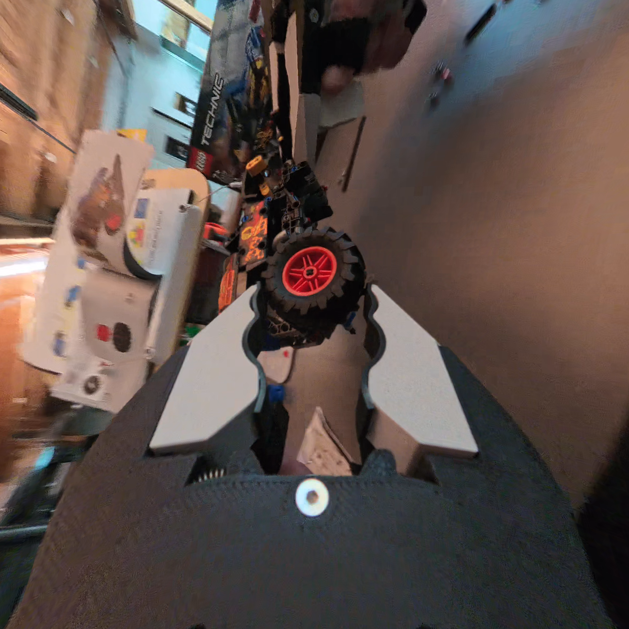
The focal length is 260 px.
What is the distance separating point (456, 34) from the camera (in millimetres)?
225

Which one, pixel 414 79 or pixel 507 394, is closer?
pixel 507 394

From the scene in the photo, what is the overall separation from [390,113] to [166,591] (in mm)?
372

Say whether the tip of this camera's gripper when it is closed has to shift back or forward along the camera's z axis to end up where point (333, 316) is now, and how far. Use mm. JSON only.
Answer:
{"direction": "back", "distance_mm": 19}

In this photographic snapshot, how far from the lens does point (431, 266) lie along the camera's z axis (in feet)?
0.650

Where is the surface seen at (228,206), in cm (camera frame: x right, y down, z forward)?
(-62.0, -77.6, 190.2)

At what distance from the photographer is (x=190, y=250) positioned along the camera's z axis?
0.351m

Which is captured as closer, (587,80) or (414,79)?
(587,80)

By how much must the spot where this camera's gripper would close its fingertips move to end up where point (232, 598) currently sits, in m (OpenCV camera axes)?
(-0.012, 0.057, -0.113)

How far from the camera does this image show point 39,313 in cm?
42.0

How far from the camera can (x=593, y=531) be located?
3.76 inches

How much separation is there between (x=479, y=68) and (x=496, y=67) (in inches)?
0.65

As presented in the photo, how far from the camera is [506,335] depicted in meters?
0.145

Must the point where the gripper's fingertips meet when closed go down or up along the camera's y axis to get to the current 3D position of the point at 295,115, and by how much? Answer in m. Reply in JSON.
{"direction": "up", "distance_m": 0.133}

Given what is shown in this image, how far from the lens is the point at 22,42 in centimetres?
343.7

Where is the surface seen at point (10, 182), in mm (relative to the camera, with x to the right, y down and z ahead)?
(-4268, -1848, 3707)

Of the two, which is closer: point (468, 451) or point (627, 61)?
point (468, 451)

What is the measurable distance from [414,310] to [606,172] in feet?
0.389

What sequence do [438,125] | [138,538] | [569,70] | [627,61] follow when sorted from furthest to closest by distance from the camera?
[438,125] → [569,70] → [627,61] → [138,538]

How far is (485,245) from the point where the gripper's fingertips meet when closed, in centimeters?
11.2

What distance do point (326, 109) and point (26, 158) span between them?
5.765 meters

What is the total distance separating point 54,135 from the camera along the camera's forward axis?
4.339 metres

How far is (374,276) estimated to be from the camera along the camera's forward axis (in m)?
0.255

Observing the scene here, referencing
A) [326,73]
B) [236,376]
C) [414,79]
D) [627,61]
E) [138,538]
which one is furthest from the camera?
[414,79]

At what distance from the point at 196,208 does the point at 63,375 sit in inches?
11.29

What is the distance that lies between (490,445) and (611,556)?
0.267 ft

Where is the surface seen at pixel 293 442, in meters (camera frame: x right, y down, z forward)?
(-0.027, 0.161, 0.331)
